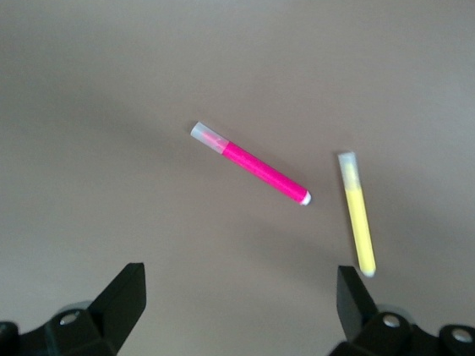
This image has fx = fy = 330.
[request] If this image were projected onto a thin screen and watched from behind the screen, would the yellow pen near x=357, y=215 appear to the right or left of the magenta pen near x=251, y=165?
[reply] left
[request] If the gripper's shell got scuffed by the yellow pen near x=357, y=215, which side, right or left in the camera's view, would the scuff least likely be on?
[reply] left
